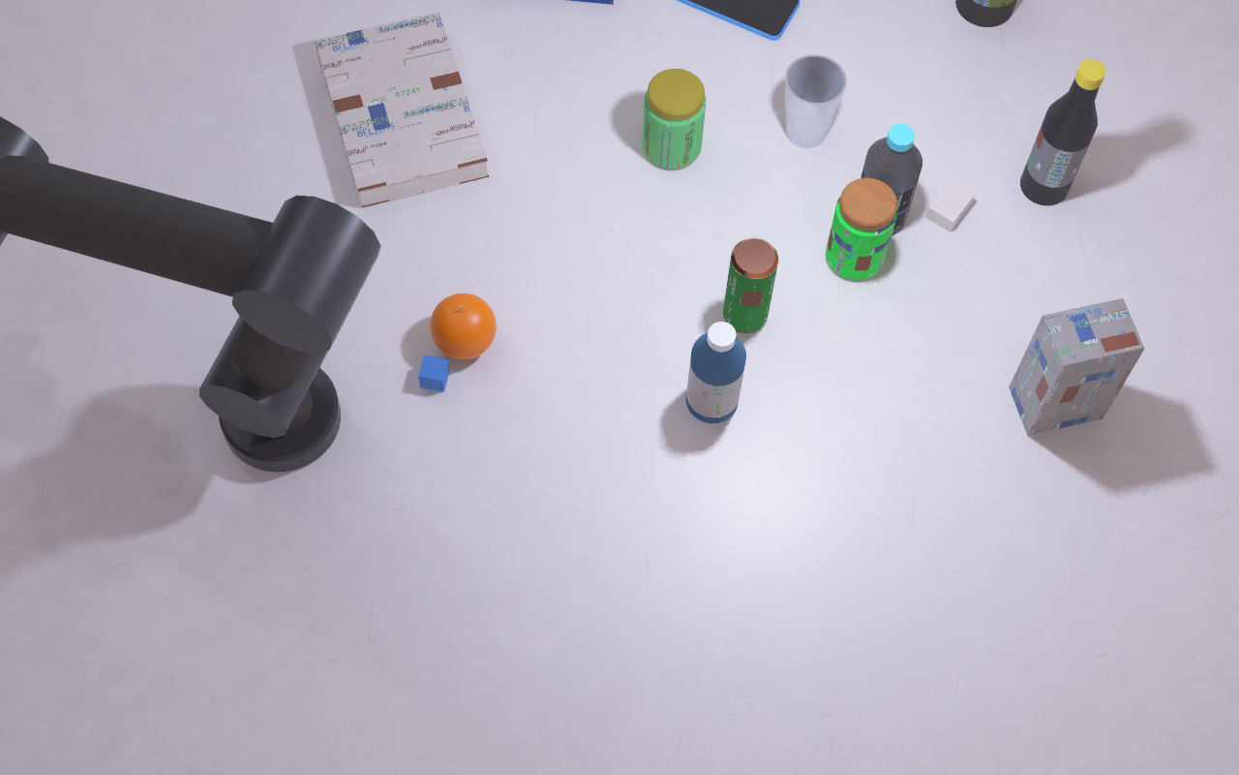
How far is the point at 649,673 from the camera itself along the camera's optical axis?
1.902 m

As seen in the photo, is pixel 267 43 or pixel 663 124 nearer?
pixel 663 124

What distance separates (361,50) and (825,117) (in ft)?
1.905

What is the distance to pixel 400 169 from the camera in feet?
7.035

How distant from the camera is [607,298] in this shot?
2109 millimetres

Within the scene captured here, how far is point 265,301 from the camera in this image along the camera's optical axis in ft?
5.353

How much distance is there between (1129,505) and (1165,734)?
0.263 metres

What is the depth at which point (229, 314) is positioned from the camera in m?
2.090

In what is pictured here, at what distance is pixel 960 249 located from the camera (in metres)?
2.151

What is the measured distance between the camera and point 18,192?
173.3 cm

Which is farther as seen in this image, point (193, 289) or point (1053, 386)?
point (193, 289)

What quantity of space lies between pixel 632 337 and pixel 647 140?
25.4cm

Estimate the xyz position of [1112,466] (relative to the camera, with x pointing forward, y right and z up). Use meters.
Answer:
(2.024, 0.558, -0.089)

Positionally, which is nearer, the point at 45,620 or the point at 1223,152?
the point at 45,620

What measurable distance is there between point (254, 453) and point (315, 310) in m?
0.395

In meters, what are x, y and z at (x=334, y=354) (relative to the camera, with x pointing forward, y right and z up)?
(2.069, -0.330, 0.039)

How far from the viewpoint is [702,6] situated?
7.546ft
